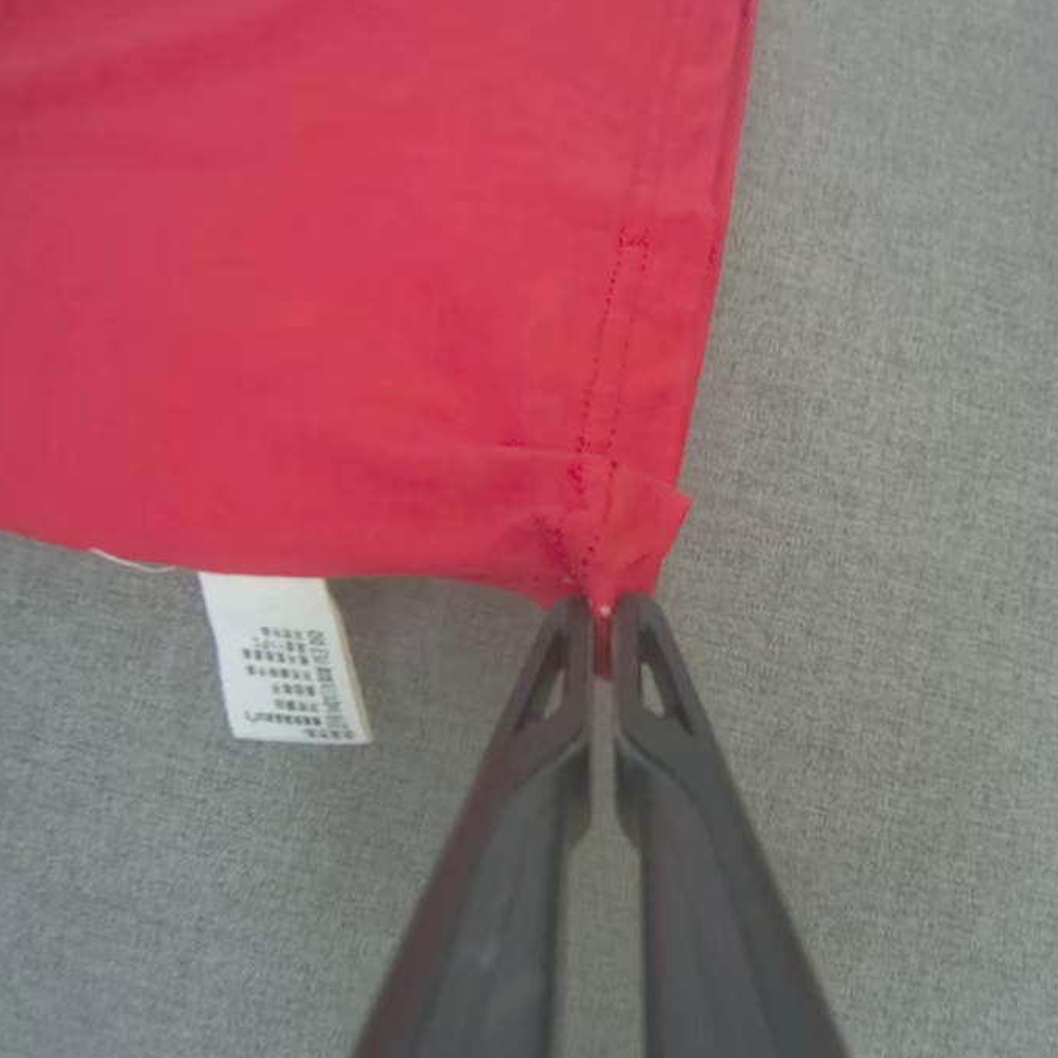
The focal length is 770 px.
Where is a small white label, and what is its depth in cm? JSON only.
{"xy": [278, 630], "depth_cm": 12.9}
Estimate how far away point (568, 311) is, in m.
0.161
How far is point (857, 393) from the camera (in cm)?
17.4
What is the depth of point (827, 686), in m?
0.164
